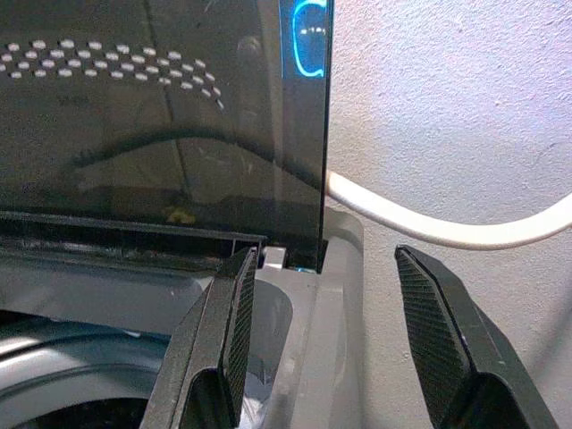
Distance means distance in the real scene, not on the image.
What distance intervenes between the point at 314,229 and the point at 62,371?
1.075 feet

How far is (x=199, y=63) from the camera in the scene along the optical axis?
23.1cm

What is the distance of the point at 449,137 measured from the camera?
361 millimetres

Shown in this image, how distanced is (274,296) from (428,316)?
14.6 centimetres

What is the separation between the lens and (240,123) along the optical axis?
23.9 centimetres

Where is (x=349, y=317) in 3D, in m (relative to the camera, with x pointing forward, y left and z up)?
(0.202, -0.036, -0.060)

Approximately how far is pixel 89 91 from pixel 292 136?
6.01 inches

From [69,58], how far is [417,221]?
26.1 centimetres

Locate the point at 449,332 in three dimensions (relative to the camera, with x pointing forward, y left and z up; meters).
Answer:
(0.076, -0.034, -0.026)

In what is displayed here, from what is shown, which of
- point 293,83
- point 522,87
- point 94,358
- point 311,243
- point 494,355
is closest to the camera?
point 494,355

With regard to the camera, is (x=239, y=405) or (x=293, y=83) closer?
(x=239, y=405)

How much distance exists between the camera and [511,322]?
426 mm

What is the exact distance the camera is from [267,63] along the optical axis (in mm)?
219

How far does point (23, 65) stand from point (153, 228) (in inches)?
5.85

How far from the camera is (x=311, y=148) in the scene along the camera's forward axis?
0.230 meters

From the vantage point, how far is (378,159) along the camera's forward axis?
1.260 feet

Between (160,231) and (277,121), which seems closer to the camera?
(277,121)

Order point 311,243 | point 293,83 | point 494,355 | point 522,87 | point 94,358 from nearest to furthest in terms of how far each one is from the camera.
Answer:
point 494,355
point 293,83
point 311,243
point 522,87
point 94,358

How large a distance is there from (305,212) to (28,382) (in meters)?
0.355

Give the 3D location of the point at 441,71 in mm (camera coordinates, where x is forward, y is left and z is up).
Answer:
(341, -147, 130)

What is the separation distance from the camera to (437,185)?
381 millimetres

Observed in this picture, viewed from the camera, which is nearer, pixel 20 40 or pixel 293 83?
pixel 293 83

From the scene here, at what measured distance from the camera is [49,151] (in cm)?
28.9
